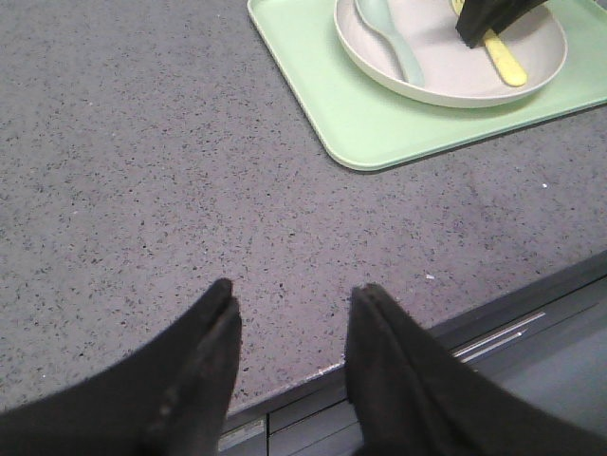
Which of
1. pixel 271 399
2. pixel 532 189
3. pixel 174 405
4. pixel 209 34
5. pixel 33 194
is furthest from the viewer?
pixel 209 34

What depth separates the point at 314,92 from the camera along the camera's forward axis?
425 mm

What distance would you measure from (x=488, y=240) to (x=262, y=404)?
0.649 feet

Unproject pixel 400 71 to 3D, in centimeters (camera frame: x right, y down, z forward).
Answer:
(9.0, -12.6, 43.5)

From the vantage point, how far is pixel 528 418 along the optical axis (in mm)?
66

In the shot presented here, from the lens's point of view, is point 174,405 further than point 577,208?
No

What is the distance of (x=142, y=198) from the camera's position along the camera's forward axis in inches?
13.84

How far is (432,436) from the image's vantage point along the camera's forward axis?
0.07 m

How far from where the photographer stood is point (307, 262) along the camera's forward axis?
327mm

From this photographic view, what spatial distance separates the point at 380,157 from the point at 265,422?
0.21 meters

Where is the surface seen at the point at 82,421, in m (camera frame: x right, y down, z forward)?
(-0.029, 0.028, 0.062)

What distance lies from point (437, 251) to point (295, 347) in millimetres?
125

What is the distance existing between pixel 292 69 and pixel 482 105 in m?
0.17

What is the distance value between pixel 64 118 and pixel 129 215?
0.12 metres

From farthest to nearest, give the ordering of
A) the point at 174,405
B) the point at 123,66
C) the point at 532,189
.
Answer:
the point at 123,66
the point at 532,189
the point at 174,405

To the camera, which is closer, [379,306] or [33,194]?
[379,306]

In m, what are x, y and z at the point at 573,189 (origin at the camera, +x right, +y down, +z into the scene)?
(0.217, -0.014, 0.378)

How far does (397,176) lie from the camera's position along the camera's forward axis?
377 mm

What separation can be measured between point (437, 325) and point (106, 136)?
29.6 cm

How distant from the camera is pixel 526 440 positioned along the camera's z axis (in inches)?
2.42

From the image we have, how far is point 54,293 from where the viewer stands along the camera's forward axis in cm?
30.4

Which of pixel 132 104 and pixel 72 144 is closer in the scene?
pixel 72 144

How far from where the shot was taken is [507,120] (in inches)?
16.27
